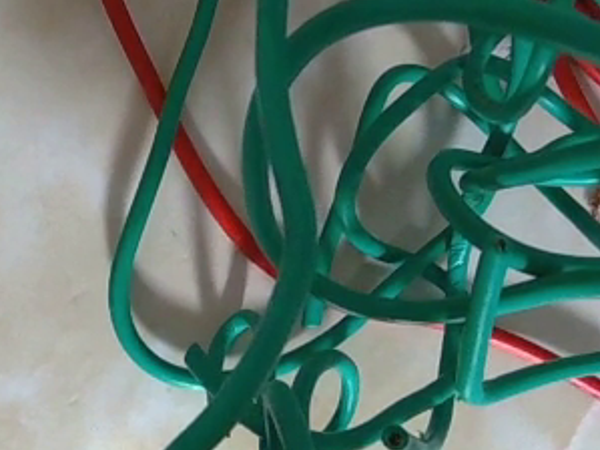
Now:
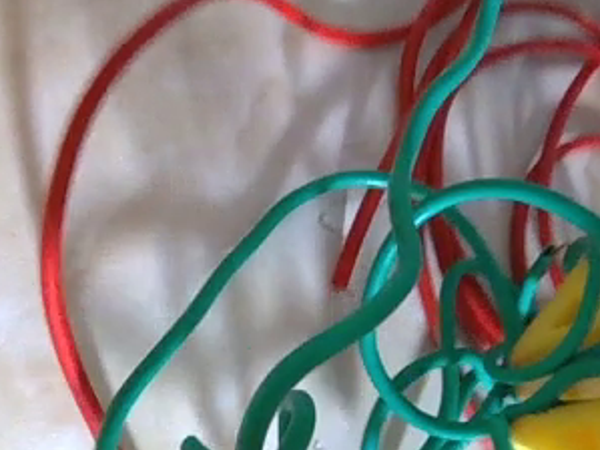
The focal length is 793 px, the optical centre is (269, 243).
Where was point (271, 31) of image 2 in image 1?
out of view
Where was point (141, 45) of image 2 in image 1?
out of view
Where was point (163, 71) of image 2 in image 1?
out of view
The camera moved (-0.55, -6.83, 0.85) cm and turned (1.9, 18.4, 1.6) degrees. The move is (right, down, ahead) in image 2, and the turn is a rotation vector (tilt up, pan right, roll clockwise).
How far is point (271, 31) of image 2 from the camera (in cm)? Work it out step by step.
In image 1: out of view, so can't triangulate
Depth by eye ~ 15.4 cm
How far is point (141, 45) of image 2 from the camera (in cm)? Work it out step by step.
In image 1: out of view, so can't triangulate
Depth by eye ~ 14.0 cm
